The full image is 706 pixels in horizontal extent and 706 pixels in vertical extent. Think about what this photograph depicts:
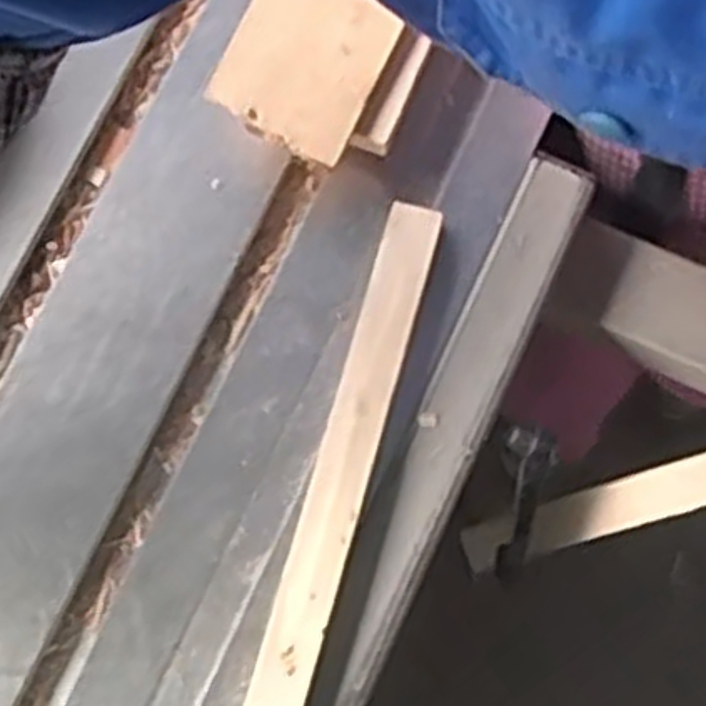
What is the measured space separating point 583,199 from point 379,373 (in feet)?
0.476

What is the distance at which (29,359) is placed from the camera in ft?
1.889

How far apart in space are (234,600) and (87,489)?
0.315ft

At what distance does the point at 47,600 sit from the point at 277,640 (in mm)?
120

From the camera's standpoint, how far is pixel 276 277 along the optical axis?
592 mm

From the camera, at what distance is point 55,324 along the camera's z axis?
1.903 feet

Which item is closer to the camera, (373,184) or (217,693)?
(217,693)

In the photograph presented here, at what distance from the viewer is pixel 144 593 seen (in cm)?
54.6

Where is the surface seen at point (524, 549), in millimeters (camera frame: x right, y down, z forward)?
(98, 113, 604)

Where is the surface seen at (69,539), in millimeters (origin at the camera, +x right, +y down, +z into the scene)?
(-147, 97, 546)

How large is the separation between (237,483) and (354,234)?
0.501ft

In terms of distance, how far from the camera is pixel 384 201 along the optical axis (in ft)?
1.986

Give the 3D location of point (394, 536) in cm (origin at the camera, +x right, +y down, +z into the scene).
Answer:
(2.2, 9.7, 55.4)

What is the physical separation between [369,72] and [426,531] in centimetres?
24.5

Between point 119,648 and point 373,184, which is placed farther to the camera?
point 373,184

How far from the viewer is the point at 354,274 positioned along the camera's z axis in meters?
0.589

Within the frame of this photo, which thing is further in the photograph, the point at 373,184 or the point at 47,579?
the point at 373,184

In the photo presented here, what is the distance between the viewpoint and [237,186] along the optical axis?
0.602m

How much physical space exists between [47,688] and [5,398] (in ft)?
0.509

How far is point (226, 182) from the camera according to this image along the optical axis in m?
0.601

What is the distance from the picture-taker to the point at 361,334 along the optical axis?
0.576 m
